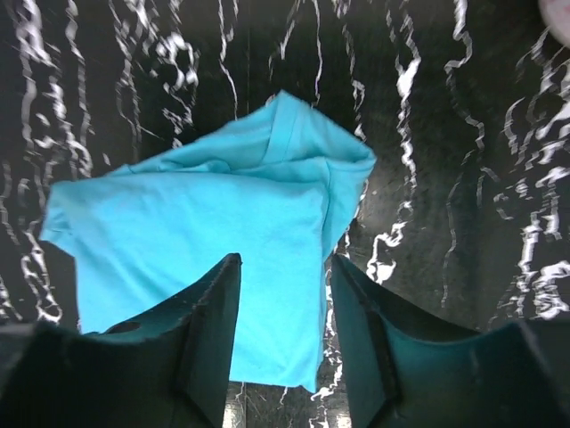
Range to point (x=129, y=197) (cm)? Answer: The distance from the camera to point (x=129, y=197) is 27.9 centimeters.
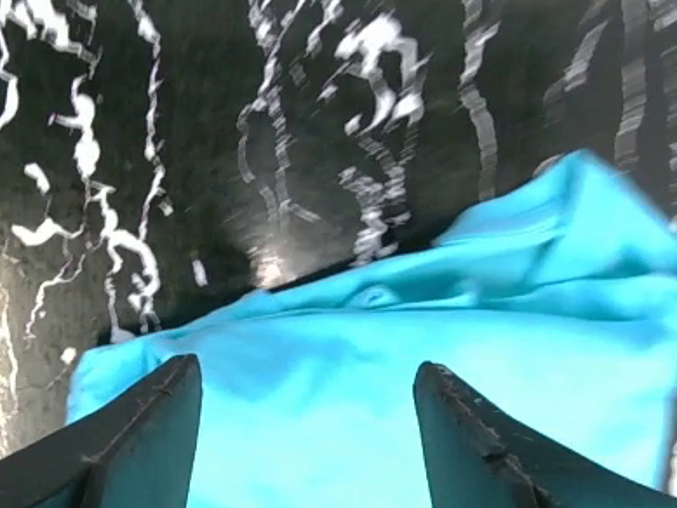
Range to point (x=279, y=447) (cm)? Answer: The distance from the camera to point (x=279, y=447) is 24.8 centimeters.
